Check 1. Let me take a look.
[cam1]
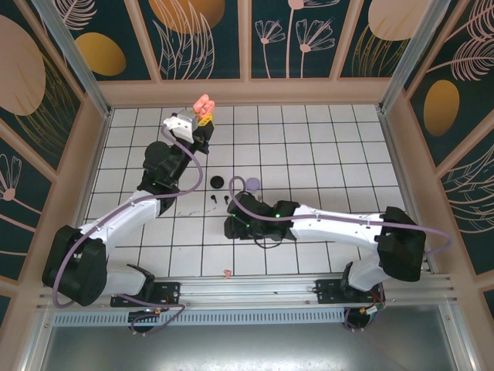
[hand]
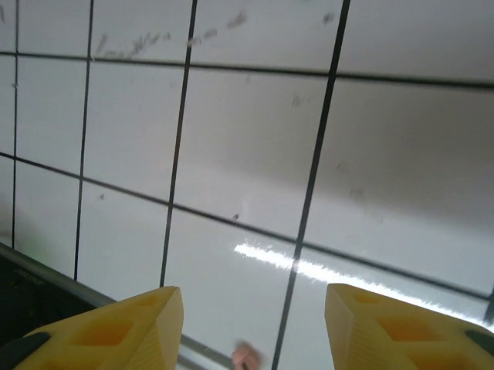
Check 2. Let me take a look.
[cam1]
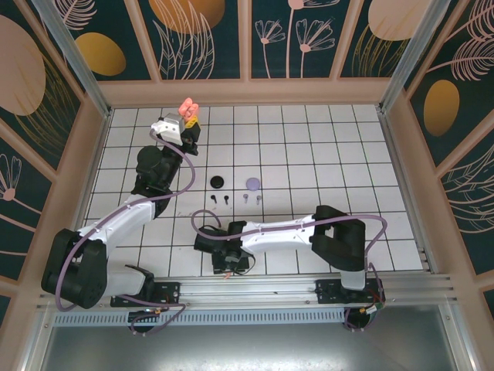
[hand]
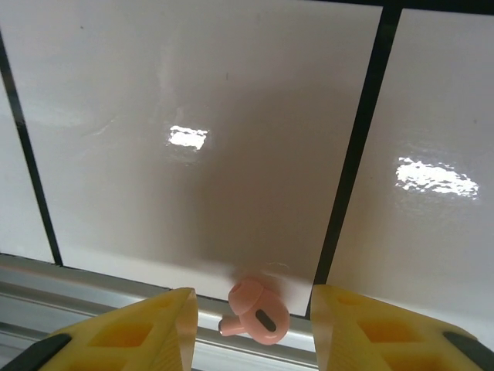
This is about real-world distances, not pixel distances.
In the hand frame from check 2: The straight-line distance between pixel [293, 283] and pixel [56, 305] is 0.107m.
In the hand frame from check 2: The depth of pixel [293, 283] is 0.104m.
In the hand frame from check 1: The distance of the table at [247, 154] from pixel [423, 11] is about 0.118m.
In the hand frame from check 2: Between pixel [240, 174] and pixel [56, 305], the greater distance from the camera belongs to pixel [56, 305].
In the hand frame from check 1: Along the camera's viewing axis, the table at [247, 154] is 0.197m out.
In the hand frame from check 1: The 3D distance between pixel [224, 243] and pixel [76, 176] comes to 0.156m.
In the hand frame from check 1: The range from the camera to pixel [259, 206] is 0.196m.
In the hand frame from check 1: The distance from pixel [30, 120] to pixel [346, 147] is 0.292m.
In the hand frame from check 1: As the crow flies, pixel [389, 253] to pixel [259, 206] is 0.080m.
